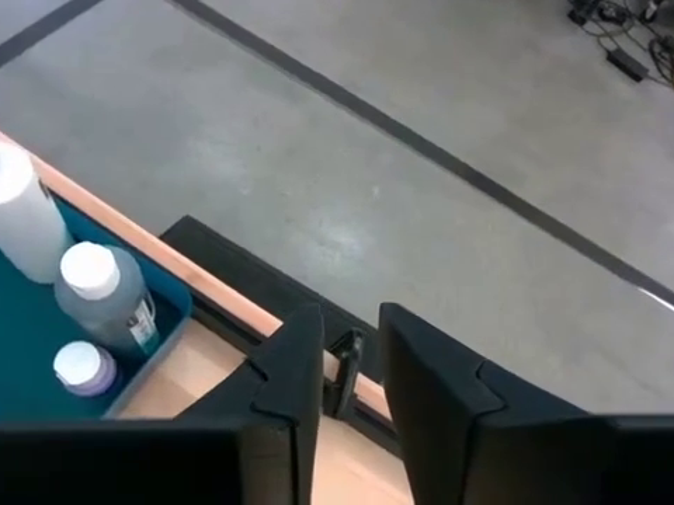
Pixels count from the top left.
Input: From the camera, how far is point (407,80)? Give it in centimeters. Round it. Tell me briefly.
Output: The range from the camera to point (407,80) is 178 centimeters.
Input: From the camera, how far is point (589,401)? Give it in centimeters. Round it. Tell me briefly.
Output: The range from the camera to point (589,401) is 139 centimeters.
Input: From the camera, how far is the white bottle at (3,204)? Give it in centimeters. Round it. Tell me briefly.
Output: The range from the camera to the white bottle at (3,204) is 27 centimeters.
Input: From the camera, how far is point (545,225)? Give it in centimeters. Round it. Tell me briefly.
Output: The range from the camera to point (545,225) is 164 centimeters.
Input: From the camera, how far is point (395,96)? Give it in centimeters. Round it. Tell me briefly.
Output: The range from the camera to point (395,96) is 174 centimeters.
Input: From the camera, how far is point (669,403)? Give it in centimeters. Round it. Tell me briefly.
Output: The range from the camera to point (669,403) is 145 centimeters.
